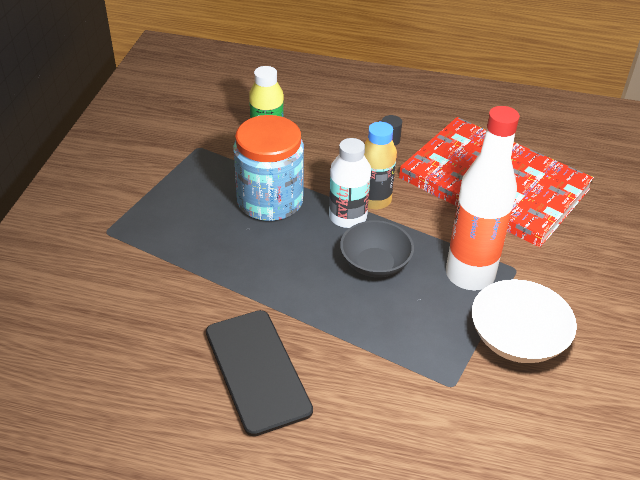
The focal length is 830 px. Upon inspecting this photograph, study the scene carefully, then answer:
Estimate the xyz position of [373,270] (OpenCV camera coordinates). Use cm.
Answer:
(6.2, 3.5, 95.7)

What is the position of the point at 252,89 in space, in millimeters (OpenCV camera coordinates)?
(-91, -203, 1118)

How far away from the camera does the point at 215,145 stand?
116.7 cm

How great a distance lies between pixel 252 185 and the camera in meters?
1.014

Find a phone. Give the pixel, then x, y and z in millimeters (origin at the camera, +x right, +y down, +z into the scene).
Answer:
[258, 373], at (-65, 141, 876)

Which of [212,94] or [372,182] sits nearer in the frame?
[372,182]

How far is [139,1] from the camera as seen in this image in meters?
2.723

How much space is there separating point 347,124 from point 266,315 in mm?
387

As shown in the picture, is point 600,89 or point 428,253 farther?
point 600,89

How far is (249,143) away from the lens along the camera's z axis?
3.254ft

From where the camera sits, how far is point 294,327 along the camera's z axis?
0.933m

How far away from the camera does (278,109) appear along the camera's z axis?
112.8 centimetres

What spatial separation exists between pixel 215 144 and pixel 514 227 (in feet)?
1.405

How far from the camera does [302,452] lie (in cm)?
81.9

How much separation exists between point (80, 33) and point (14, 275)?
500mm

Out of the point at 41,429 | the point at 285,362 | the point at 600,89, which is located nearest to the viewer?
the point at 41,429

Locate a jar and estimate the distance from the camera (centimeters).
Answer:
(269,167), 99.0 centimeters

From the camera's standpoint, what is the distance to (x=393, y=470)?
31.77 inches

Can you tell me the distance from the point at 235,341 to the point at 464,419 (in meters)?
0.257
